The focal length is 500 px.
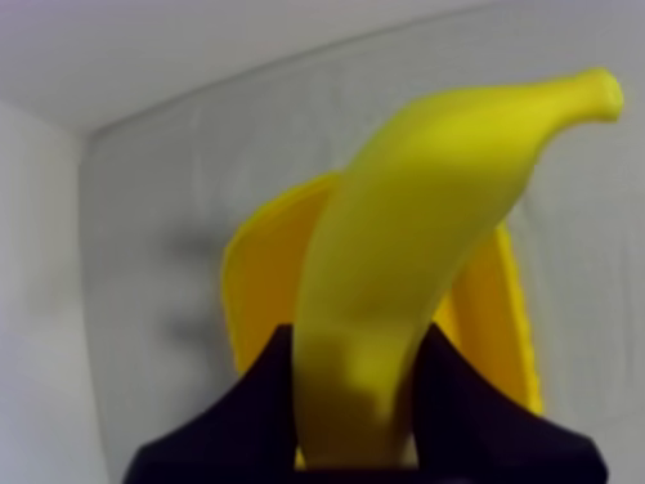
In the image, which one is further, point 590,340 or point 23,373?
point 23,373

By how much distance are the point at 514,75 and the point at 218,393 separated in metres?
0.394

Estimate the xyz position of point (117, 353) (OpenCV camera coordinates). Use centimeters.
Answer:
(-21.3, 11.4, 47.6)

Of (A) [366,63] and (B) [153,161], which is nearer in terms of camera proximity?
(A) [366,63]

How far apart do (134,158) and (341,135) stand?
0.228 m

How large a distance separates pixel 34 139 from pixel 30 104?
1.61 inches

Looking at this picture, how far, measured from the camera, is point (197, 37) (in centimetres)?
42.7

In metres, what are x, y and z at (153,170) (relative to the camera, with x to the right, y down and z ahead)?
(-0.175, -0.074, 0.492)

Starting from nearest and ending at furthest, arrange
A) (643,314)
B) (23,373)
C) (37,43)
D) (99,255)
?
(643,314), (37,43), (23,373), (99,255)

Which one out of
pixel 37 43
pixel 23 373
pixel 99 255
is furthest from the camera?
pixel 99 255

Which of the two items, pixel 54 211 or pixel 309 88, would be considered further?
pixel 54 211

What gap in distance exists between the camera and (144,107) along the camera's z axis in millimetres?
508

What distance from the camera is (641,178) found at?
35.9 centimetres

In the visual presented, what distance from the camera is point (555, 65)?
0.394 metres

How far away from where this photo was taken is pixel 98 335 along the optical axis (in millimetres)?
486

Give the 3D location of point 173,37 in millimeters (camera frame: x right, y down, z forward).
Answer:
(-141, -189, 422)

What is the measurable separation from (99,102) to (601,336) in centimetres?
53.8

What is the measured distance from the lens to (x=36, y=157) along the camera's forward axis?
48.6cm

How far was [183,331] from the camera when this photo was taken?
0.457 metres

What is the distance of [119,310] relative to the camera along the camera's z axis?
1.582 ft

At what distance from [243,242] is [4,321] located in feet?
0.932

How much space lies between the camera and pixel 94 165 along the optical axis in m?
0.519

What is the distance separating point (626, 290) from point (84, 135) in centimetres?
58.8
